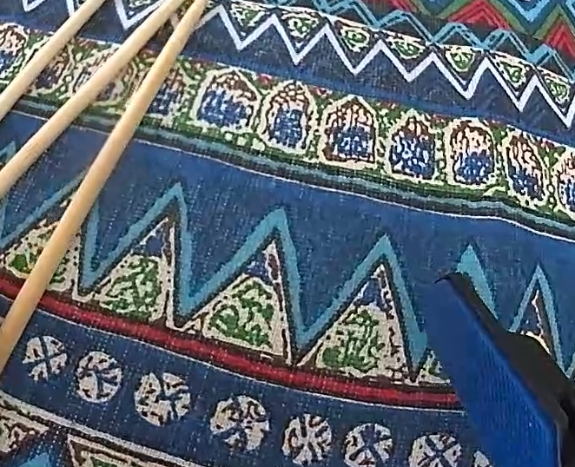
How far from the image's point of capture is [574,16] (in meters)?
0.184

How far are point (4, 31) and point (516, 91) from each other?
170mm

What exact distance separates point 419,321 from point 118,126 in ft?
0.307

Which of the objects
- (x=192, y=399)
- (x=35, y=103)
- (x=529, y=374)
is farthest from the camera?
(x=35, y=103)

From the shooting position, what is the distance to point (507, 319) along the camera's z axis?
127 mm

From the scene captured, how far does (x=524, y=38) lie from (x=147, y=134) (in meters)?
0.136

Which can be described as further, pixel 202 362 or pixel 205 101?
pixel 205 101

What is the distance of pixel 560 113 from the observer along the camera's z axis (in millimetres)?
159

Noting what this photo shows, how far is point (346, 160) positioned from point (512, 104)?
2.44 inches

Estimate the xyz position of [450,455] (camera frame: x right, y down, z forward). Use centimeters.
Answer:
(3.8, 5.2, 11.1)

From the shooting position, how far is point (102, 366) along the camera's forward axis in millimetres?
111

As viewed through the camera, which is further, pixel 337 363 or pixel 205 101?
pixel 205 101

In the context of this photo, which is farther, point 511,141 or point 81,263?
point 511,141

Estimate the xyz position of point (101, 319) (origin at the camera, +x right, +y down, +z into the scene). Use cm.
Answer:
(-4.1, 2.1, 11.6)

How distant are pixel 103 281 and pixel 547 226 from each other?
11.9cm

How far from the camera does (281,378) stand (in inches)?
4.55

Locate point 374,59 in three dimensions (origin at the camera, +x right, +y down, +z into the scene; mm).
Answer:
(28, -53, 158)

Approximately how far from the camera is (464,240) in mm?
135

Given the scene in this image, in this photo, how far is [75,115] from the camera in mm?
137

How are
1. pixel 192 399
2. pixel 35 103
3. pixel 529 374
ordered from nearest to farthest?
1. pixel 529 374
2. pixel 192 399
3. pixel 35 103

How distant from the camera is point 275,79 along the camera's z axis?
15.1 cm

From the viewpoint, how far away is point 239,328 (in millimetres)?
119

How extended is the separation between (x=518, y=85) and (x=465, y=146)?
0.036 meters
